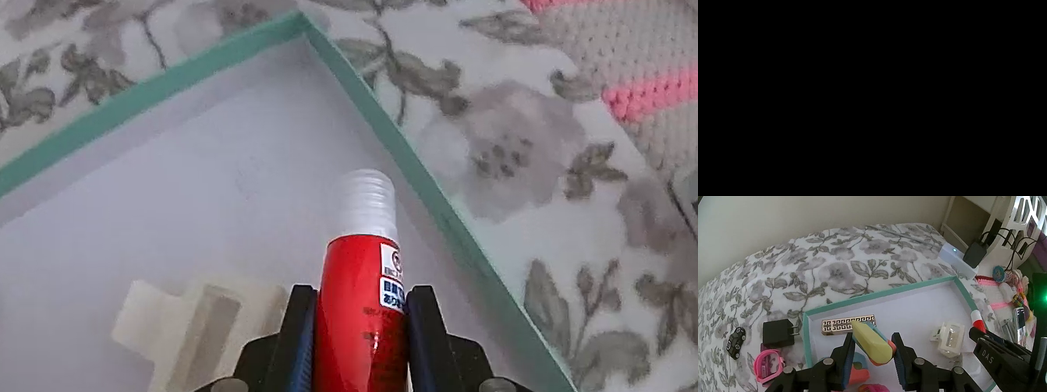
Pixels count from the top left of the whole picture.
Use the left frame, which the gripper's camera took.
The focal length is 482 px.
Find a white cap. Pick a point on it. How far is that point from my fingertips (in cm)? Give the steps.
Where the fingertips would meet: at (360, 306), depth ≈ 12.9 cm
White cap: at (367, 204), depth ≈ 12.2 cm
Ahead = object depth - fingertip depth = 12.2 - 12.9 = -0.7 cm
Right of the fingertips ≈ 0.2 cm
Down from the fingertips ≈ -2.9 cm
Straight-line distance = √(ahead² + right² + down²) = √((-0.7)² + 0.2² + (-2.9)²) = 3.0 cm
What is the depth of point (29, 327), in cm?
16.0
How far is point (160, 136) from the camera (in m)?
0.197
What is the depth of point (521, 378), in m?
0.146
